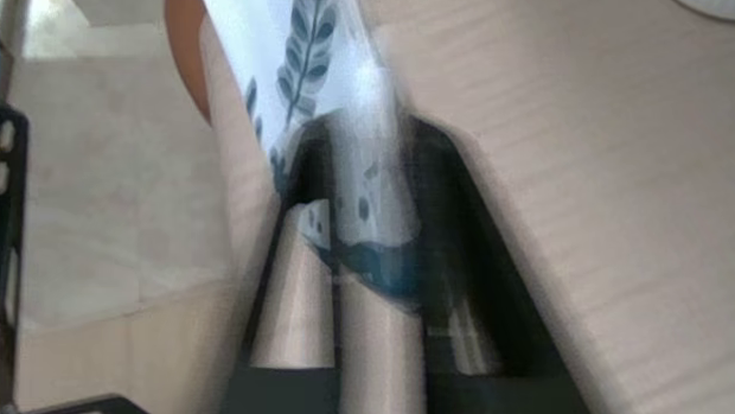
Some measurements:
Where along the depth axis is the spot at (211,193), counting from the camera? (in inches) 55.8 in
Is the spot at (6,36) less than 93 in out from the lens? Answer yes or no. Yes
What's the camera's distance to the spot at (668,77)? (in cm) 39.0 cm
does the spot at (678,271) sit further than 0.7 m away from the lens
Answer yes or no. No
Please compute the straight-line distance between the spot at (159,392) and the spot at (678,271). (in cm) 99.2 cm
